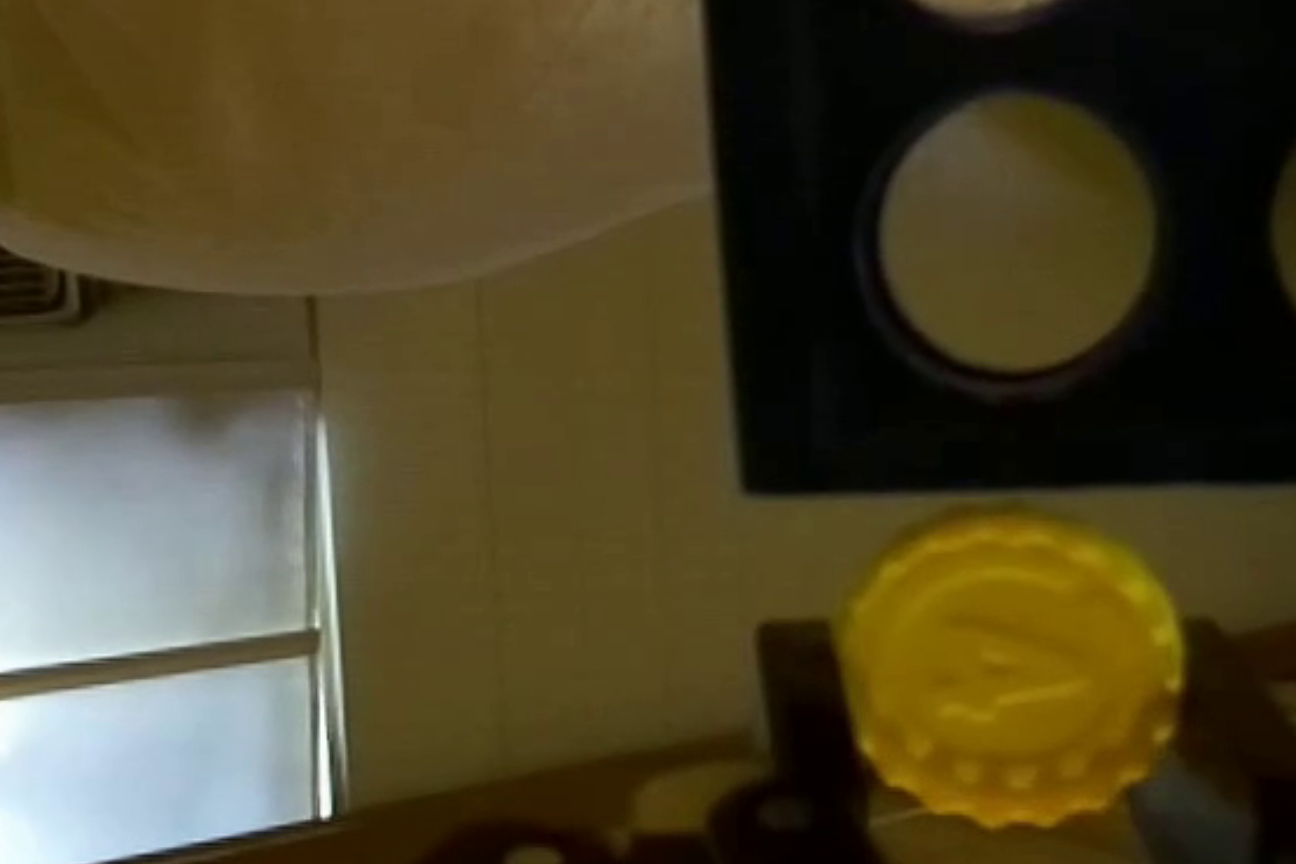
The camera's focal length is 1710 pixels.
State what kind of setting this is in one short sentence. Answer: It is a dim indoor room with a window and pale walls.
Please report the distance between the lens and the board located at (1220,80). Round it. Answer: roughly 6 in
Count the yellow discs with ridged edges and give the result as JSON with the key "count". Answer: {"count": 1}
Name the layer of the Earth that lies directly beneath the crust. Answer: The mantle
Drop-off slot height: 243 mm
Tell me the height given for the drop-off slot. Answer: The drop-off slot height is 243 mm.
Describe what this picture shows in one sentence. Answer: A yellow disc with a ridged edge is seen close up below a dark panel with round holes, with a pale wall, a bright window and a large pale rounded shape in view.
